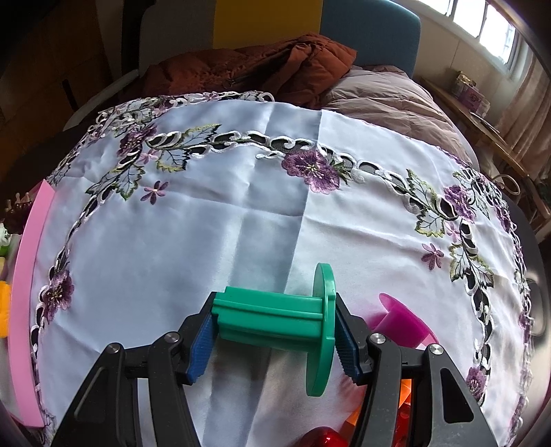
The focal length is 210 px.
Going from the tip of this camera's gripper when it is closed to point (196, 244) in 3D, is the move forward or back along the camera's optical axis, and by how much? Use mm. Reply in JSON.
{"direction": "forward", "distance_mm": 19}

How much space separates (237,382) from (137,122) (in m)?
0.351

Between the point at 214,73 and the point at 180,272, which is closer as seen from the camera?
the point at 180,272

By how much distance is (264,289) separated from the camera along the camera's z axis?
137mm

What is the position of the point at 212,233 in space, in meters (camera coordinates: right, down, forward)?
(-0.046, -0.006, 0.154)

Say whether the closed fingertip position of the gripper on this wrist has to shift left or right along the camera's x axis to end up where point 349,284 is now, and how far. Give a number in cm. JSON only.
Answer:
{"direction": "right", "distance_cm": 5.2}

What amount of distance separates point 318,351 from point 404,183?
20.4 cm

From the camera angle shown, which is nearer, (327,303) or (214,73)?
(327,303)

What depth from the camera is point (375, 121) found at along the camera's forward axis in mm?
323

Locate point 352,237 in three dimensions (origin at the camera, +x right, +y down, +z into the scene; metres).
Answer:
(0.062, -0.002, 0.161)

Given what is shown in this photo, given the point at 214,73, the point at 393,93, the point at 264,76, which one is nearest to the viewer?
the point at 393,93

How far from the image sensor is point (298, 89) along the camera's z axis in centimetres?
37.8

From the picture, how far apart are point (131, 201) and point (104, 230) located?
0.125 feet

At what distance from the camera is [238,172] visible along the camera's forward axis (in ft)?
0.606

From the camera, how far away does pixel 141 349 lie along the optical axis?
6.9cm

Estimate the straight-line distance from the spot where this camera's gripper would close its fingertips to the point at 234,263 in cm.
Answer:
3.8

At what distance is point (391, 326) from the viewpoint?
10.3 cm

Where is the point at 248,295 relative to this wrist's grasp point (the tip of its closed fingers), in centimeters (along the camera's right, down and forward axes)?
(-1.4, -0.8, -2.3)

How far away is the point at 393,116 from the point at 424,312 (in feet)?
1.217

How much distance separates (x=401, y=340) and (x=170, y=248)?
16.6cm

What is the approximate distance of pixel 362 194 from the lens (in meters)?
0.185

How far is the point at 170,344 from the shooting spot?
6.9 centimetres

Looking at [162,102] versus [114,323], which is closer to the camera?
[114,323]

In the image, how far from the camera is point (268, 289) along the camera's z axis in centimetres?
13.7

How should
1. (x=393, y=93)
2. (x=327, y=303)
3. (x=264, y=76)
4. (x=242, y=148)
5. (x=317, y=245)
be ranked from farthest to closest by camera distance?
1. (x=264, y=76)
2. (x=393, y=93)
3. (x=242, y=148)
4. (x=317, y=245)
5. (x=327, y=303)

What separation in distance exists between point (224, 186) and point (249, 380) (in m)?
0.151

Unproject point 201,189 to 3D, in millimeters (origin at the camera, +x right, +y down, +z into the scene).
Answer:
(-63, -44, 172)
